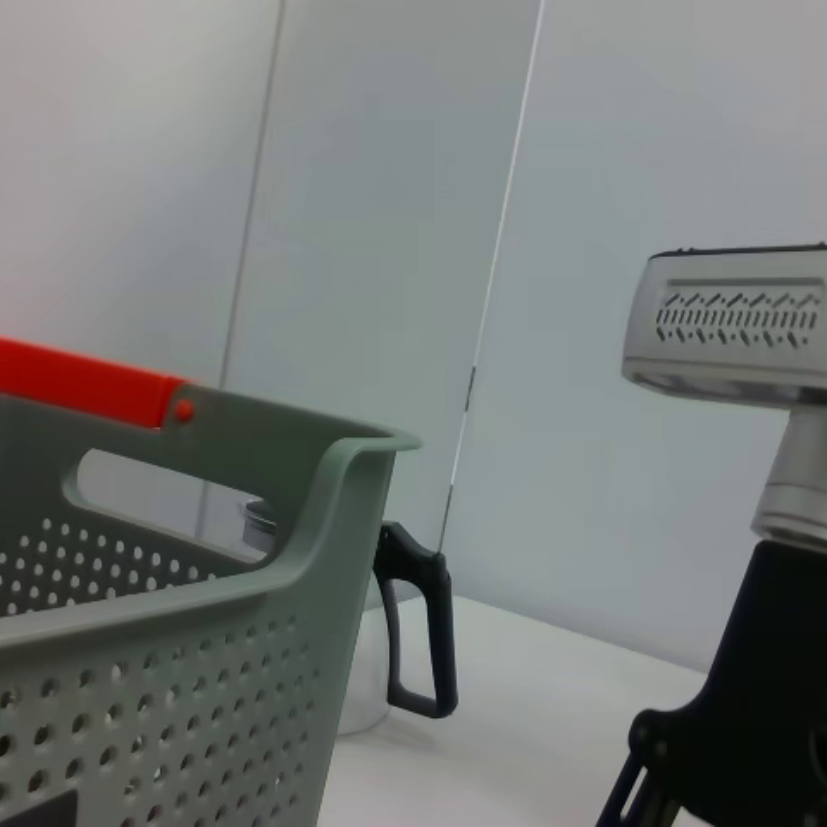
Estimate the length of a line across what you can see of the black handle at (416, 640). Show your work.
Actual span: about 10.2 cm
Edge pixels: (409, 535), (421, 714)
Span in pixels = sqrt((421 - 409)^2 + (714 - 535)^2) = 179 px
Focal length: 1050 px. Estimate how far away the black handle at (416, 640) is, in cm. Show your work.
Depth = focal length * actual span / span in pixels = 1050 * 10.2 / 179 = 59.8 cm
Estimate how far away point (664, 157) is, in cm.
88.7
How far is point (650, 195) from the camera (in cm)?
89.3
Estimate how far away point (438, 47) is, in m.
0.787
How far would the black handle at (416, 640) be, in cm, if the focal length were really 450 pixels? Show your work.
Depth = focal length * actual span / span in pixels = 450 * 10.2 / 179 = 25.6 cm
